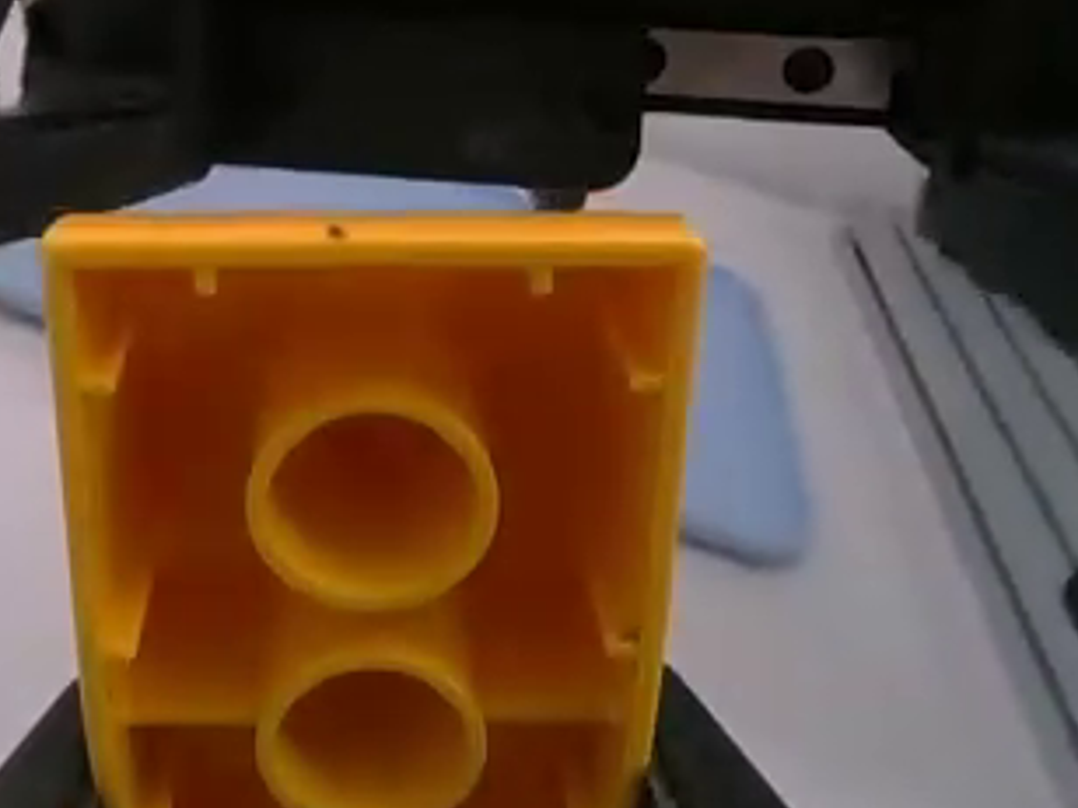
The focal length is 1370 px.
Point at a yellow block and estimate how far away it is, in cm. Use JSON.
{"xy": [376, 449], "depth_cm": 7.6}
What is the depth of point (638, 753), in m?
0.074
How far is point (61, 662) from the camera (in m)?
0.413
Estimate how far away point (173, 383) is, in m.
0.072
